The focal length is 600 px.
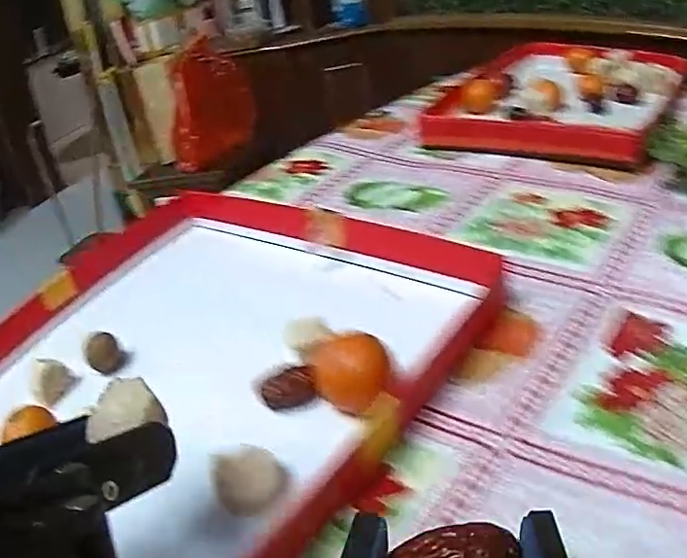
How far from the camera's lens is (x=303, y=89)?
1.574 metres

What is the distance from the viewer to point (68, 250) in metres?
2.634

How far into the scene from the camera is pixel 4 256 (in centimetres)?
284.2

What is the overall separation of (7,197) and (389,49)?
3.112 meters

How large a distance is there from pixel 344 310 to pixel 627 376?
151mm

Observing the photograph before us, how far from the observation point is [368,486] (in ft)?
0.736

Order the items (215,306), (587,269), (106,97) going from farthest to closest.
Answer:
(106,97)
(215,306)
(587,269)

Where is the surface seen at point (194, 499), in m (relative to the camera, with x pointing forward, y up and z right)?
(0.228, -0.087, -0.063)

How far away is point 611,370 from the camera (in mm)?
249

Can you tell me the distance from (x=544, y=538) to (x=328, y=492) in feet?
0.393

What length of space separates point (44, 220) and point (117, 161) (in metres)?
1.273

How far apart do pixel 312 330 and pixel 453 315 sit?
0.238ft

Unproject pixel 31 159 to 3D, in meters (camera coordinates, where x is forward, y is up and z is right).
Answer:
(3.381, 0.811, -1.982)

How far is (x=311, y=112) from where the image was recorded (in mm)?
1608

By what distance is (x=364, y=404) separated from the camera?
24.4 cm

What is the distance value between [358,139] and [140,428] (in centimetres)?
43.9

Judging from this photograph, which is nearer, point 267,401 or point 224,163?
point 267,401

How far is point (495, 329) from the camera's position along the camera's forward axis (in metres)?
0.292

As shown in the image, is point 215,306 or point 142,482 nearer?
point 142,482

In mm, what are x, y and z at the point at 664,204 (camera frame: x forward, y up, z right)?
(372, 59, 218)

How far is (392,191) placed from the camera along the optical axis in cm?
45.7

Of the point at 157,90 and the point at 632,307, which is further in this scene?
the point at 157,90

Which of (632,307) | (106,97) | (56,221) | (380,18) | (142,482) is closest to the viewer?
(142,482)
